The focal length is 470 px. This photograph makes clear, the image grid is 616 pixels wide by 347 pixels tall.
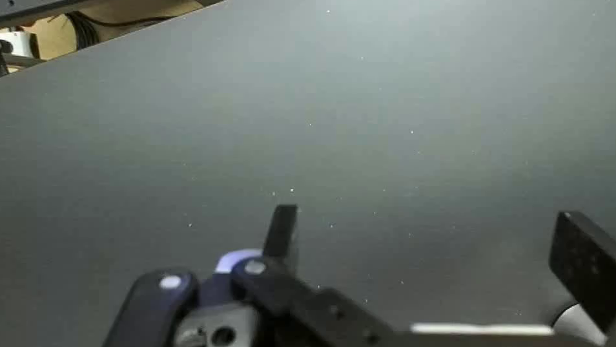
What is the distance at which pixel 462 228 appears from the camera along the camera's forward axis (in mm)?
512

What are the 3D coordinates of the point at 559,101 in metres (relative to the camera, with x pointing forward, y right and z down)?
(0.483, 0.265, -0.076)

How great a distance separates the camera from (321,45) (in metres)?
0.498

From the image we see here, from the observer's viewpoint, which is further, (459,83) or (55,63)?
(55,63)

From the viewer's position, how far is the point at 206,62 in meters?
0.513

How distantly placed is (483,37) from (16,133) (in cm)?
51.6

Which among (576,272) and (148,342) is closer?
(148,342)

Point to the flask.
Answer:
(578, 322)

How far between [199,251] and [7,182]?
228 mm

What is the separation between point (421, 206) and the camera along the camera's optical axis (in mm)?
513

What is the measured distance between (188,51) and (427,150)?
277mm

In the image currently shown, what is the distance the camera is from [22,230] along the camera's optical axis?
0.562 meters

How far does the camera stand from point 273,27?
1.640 ft

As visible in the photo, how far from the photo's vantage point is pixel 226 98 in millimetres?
516

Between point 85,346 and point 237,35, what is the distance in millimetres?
401

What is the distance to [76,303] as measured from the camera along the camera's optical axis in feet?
1.866

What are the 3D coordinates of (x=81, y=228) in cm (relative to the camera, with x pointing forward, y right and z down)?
(55.4, -25.5, 6.2)

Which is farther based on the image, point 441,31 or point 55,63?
point 55,63
